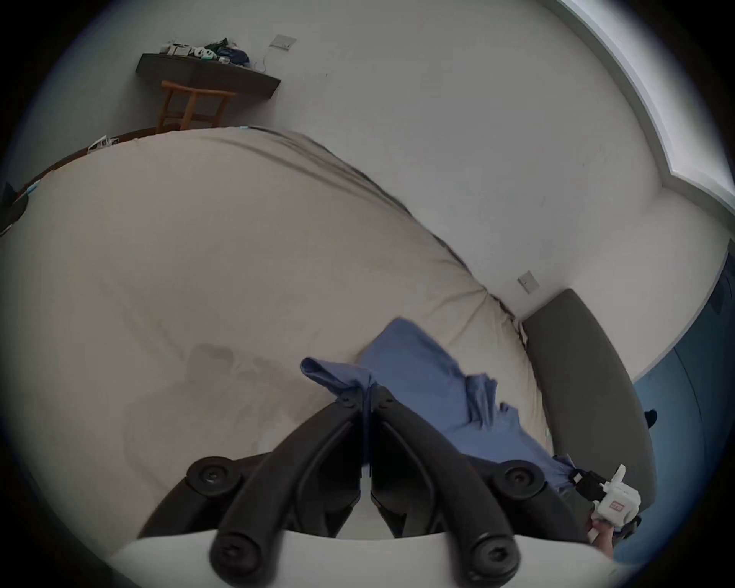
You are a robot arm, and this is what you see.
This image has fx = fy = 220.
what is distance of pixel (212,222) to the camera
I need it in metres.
Roughly 0.314 metres.
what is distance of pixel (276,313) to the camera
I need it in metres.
It's roughly 0.303 metres from the lens.
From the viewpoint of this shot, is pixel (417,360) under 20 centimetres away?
No
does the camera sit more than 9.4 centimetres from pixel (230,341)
Yes
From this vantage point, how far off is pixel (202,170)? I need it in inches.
Maybe 14.4 inches.
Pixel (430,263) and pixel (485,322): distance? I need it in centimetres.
Approximately 36.5 centimetres.
